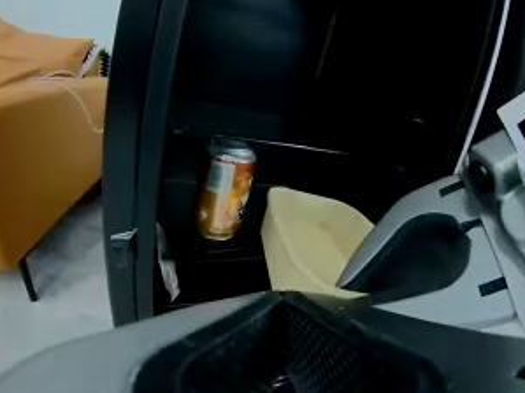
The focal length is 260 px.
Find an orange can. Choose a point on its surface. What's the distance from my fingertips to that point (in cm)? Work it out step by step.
Where the fingertips would meet: at (296, 285), depth: about 11.0 cm
Orange can: at (227, 188), depth: about 29.4 cm
Ahead = object depth - fingertip depth = 29.4 - 11.0 = 18.4 cm
Right of the fingertips: about -6.5 cm
Down from the fingertips: about -2.5 cm
Straight-line distance = sqrt(ahead^2 + right^2 + down^2) = sqrt(18.4^2 + (-6.5)^2 + (-2.5)^2) = 19.7 cm
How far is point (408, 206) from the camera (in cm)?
16.0
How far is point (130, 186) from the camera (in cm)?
14.9
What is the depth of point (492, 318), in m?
0.088
